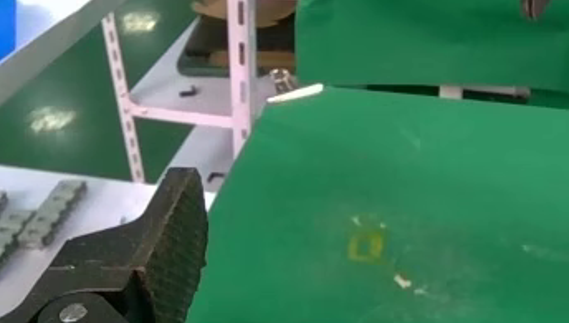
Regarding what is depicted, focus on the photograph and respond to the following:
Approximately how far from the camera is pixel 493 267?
2.200 ft

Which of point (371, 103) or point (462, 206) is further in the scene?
point (371, 103)

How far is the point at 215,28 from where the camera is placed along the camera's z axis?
7.139 feet

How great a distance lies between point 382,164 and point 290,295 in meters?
0.220

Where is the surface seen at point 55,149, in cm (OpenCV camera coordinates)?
(-70.6, -3.8, 237.1)

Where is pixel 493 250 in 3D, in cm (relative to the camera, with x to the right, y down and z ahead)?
(20.5, 8.8, 68.7)

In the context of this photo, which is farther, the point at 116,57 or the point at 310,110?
the point at 116,57

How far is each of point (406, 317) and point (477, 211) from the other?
16.9 centimetres

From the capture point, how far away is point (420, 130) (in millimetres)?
863

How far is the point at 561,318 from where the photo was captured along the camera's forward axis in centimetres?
61.4

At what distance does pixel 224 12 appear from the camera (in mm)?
2182

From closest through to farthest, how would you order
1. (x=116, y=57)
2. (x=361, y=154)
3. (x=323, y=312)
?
(x=323, y=312) < (x=361, y=154) < (x=116, y=57)

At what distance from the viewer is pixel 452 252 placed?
0.689 m

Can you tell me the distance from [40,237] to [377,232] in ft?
1.307

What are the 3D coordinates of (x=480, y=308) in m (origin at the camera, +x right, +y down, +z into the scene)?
(0.175, 0.131, 0.628)

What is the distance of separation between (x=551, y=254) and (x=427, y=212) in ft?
0.431

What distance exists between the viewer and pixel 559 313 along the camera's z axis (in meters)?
0.619

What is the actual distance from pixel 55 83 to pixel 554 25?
1882 millimetres

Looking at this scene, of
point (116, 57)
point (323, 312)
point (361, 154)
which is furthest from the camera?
point (116, 57)

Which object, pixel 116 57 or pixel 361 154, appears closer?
pixel 361 154

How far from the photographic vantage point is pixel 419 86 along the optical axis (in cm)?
153.2

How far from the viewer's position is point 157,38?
2.922m

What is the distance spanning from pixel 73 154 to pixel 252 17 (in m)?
1.615
